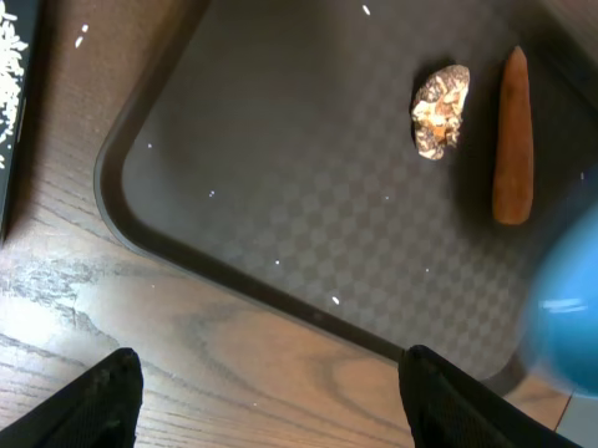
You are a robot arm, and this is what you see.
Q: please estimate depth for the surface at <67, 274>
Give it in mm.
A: 235
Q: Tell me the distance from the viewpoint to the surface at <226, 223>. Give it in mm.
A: 266
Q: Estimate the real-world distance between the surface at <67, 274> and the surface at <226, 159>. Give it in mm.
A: 120
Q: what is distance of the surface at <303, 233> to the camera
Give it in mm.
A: 289
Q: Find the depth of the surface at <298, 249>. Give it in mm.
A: 289
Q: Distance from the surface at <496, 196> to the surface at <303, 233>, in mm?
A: 167
